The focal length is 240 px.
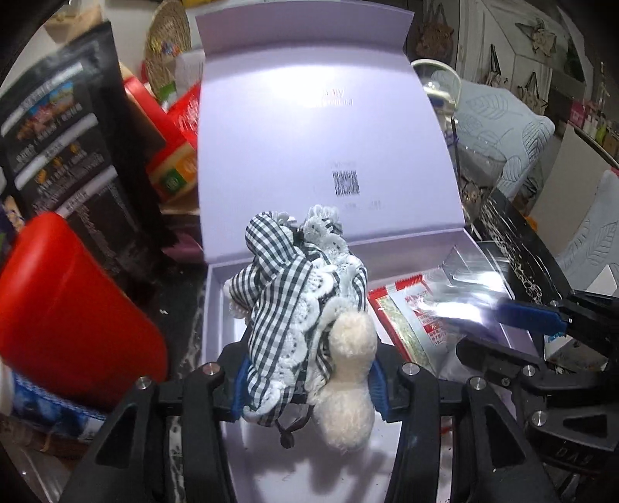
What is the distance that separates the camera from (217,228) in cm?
16.3

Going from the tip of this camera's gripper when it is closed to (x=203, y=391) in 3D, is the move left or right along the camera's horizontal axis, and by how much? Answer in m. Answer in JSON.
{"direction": "left", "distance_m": 0.034}

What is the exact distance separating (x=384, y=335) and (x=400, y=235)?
3.22 inches

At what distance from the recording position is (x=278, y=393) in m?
0.07

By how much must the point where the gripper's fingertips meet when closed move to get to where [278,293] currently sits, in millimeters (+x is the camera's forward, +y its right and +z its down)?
(-48, -10, -24)

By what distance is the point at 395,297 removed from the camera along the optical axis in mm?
198

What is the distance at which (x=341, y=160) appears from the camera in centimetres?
17.0

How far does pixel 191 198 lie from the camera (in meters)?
0.18

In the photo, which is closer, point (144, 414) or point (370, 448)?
point (144, 414)

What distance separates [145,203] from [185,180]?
4.5 centimetres

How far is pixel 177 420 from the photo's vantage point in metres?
0.14

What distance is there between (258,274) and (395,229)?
4.74 inches

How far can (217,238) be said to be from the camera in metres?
0.16

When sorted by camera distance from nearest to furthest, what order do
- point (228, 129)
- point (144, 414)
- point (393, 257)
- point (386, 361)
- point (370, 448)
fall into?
point (144, 414) < point (386, 361) < point (370, 448) < point (228, 129) < point (393, 257)

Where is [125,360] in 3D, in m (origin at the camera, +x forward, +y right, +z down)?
(0.116, -0.123, 0.067)

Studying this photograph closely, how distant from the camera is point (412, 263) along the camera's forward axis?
8.06 inches

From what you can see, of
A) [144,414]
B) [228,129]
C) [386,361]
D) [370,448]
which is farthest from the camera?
[228,129]

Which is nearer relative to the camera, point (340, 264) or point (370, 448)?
point (340, 264)

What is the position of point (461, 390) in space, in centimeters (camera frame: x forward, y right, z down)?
(6.3, 5.5, 4.6)

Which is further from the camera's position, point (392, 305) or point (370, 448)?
point (392, 305)

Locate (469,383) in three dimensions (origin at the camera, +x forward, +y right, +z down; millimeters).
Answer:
(61, 57, 43)

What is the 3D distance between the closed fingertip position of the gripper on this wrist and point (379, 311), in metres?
0.09

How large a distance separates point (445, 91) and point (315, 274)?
364mm

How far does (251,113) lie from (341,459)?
0.887 ft

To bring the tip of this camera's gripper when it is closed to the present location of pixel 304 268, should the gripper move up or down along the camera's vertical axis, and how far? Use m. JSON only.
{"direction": "up", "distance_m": 0.032}

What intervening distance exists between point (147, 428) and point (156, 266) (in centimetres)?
20.0

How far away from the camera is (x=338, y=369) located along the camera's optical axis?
75 mm
